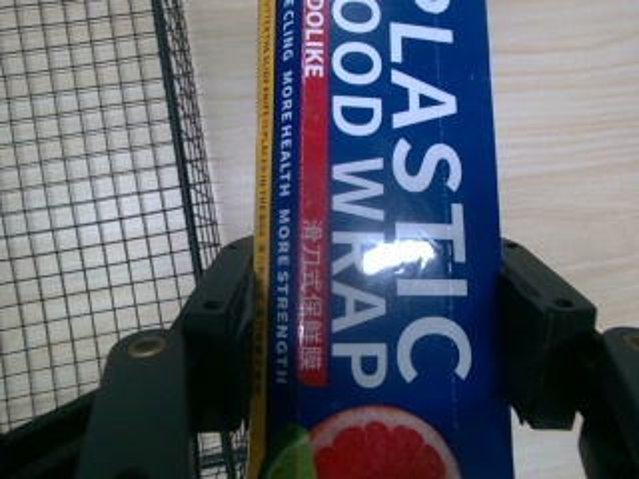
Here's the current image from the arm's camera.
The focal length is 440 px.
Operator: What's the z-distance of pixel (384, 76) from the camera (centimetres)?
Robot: Approximately 8.7 cm.
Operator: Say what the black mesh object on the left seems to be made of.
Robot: Dark metal wire
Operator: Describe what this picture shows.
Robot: A black gripper holds a blue box of plastic food wrap above a pale wood-grain surface, with a black wire mesh basket on the left.
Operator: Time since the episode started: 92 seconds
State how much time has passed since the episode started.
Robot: 92 seconds have passed since the episode started.
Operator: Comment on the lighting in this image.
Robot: The scene is fairly evenly lit, with a bright glare reflecting off the shiny packaging.
